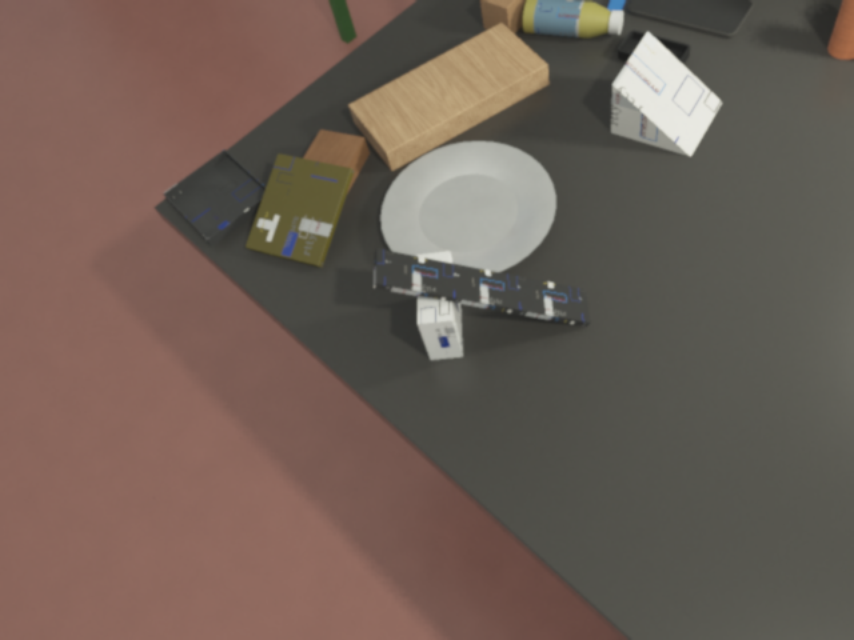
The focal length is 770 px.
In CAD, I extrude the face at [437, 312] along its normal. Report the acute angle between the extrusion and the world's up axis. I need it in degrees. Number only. 0
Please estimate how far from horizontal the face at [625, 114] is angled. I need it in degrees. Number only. 90
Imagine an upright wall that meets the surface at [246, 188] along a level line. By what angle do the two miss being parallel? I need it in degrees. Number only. 90
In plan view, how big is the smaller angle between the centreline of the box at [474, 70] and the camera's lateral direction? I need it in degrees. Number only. 30
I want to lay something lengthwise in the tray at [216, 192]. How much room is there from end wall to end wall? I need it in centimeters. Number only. 11
